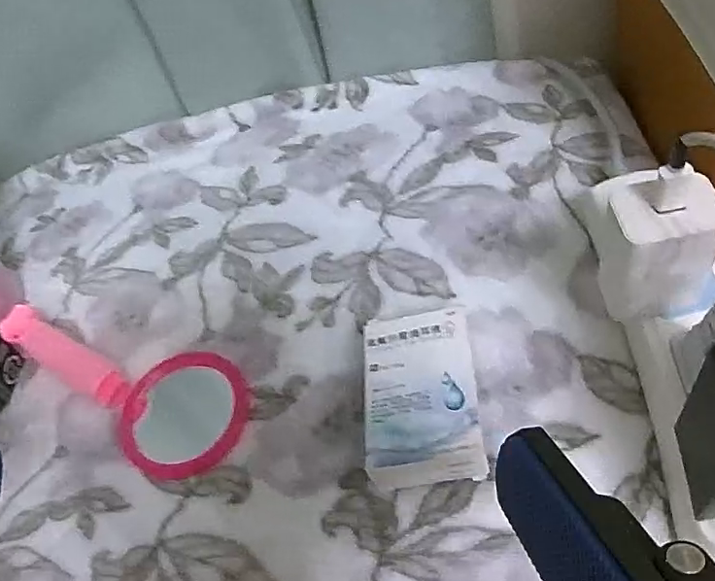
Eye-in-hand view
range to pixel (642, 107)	33 cm.
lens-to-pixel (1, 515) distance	27 cm.
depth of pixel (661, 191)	19 cm.
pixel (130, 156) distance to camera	46 cm.
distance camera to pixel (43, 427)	30 cm.
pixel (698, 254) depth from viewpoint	20 cm.
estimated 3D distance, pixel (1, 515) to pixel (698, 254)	35 cm.
